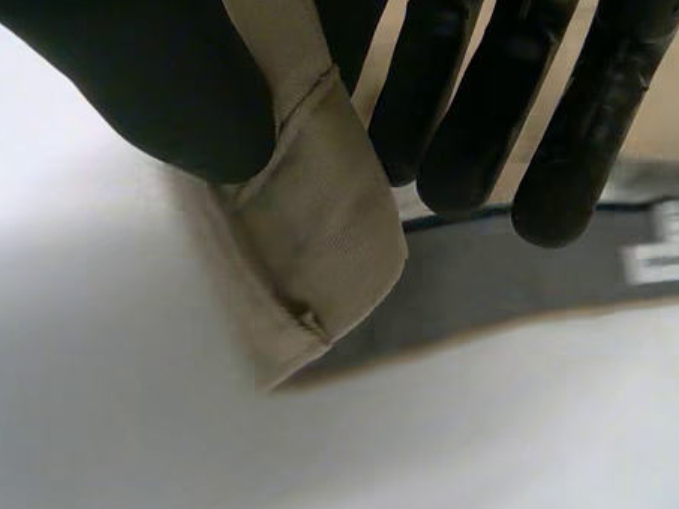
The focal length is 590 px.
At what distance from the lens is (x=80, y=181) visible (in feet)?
0.982

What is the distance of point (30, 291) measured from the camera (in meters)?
0.290

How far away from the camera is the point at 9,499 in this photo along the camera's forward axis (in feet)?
0.913

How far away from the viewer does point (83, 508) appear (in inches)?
11.14

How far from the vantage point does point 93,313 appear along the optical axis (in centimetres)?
29.4

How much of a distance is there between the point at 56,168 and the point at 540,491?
1.002 feet

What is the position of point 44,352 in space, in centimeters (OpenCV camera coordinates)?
(-14.0, 4.6, 28.8)

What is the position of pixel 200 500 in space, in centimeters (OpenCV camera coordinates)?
(-6.7, 11.8, 29.2)

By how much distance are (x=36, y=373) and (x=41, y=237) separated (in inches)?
2.56

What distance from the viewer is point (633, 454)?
13.14 inches

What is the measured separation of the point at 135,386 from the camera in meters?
0.293

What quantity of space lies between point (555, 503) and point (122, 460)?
0.746 ft

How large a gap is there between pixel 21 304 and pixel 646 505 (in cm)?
35.0

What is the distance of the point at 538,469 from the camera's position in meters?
0.323

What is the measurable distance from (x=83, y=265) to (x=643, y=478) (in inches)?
12.85

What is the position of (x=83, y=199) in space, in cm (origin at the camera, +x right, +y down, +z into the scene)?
(-12.7, -2.7, 29.9)

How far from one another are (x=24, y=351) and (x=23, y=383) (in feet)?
0.050

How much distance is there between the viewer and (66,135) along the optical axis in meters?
0.301
